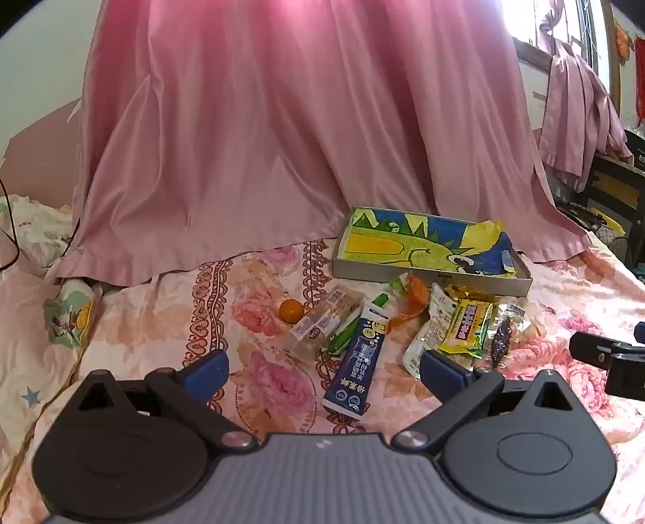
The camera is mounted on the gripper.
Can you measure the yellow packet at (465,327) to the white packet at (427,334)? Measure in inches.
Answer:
2.3 inches
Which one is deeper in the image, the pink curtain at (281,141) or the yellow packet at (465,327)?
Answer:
the pink curtain
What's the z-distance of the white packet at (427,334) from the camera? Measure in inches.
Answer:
13.7 inches
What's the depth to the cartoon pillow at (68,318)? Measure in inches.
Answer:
12.5 inches
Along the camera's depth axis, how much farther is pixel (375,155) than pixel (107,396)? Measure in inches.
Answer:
22.1 inches
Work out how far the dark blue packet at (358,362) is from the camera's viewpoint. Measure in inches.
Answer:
12.7 inches
